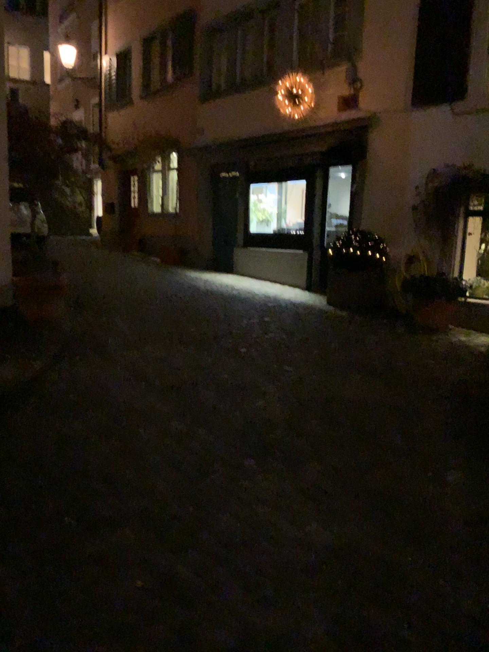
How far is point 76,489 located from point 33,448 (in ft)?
1.88

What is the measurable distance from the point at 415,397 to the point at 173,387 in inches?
74.6

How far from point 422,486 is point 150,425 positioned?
1685mm

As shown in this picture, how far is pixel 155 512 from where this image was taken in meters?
2.48

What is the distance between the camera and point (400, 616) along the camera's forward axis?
6.24 feet

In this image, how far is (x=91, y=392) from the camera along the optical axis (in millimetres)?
4012

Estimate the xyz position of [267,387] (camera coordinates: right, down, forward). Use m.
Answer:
(0.19, 0.55, 4.34)

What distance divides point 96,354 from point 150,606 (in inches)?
129

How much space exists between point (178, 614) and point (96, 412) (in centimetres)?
199

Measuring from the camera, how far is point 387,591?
6.70 feet

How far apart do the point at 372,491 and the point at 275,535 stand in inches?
27.6

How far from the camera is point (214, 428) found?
3.52 m

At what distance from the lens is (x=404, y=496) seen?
2781 millimetres

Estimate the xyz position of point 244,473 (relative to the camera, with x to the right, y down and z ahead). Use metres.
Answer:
(0.01, 0.84, 2.92)

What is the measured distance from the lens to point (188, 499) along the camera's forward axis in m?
2.62

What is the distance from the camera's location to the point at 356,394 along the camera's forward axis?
4.24 metres

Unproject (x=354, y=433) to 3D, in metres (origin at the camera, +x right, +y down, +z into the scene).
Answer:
(0.73, 0.75, 3.56)

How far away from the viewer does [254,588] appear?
2010 millimetres
